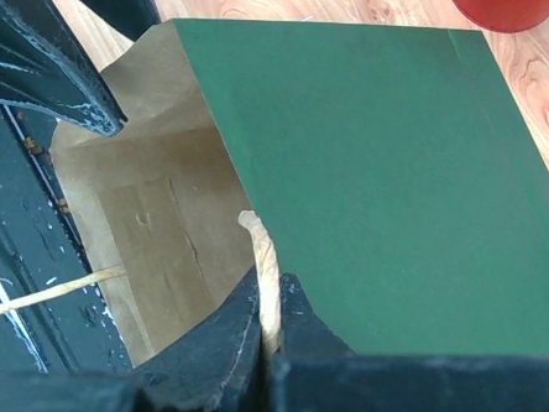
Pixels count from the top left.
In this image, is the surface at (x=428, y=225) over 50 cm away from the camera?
No

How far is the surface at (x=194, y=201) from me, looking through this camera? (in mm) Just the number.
281

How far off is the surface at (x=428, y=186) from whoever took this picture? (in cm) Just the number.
22

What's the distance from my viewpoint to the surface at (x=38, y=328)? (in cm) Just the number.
41

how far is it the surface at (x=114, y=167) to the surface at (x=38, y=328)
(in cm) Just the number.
22

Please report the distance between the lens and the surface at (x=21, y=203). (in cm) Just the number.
42

